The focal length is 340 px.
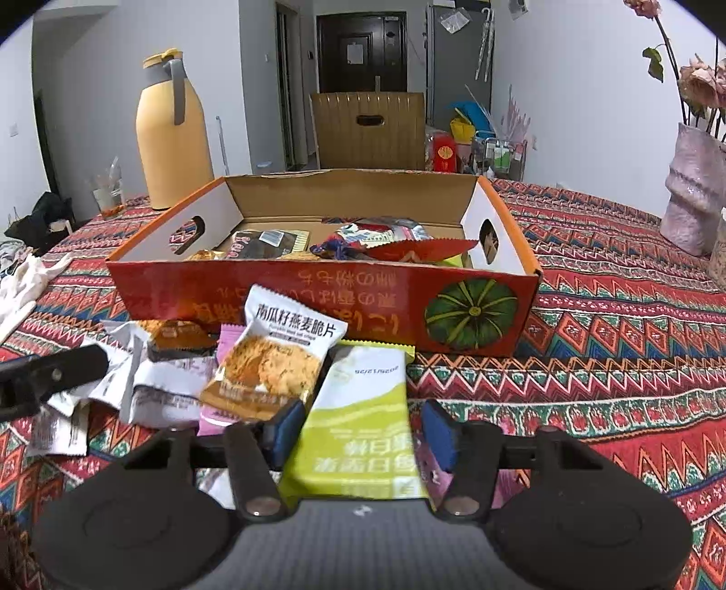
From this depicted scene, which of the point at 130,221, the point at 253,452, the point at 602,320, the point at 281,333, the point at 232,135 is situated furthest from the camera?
the point at 232,135

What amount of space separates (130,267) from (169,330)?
0.233 feet

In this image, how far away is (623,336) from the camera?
0.772 feet

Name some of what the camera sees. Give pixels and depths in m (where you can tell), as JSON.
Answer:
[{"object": "cardboard box", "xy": [472, 313], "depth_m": 0.201}, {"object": "green packet", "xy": [363, 409], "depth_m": 0.127}, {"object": "dark packet", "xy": [268, 243], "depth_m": 0.334}, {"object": "pink packet", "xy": [229, 338]}, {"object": "red-and-blue wrapper", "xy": [386, 238], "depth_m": 0.225}, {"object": "oat crisp packet", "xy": [272, 359], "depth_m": 0.175}]

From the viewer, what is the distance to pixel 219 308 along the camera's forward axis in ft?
0.746

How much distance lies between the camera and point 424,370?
0.717ft

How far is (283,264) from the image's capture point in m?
0.194

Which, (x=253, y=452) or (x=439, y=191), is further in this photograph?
(x=439, y=191)

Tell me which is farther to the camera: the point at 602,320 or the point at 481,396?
the point at 602,320

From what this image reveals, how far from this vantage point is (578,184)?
1.071m

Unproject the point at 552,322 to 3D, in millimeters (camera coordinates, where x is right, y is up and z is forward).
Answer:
(159, 5, 254)

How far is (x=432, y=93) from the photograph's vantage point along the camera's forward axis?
7.618ft

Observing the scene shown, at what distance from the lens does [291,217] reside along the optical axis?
413 mm

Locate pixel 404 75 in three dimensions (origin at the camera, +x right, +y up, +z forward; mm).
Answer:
(536, 3366, 3571)

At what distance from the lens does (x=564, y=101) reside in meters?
1.060

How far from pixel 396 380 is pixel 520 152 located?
2041 mm

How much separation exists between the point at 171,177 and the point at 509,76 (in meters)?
2.368

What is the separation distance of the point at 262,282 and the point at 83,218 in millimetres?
4484
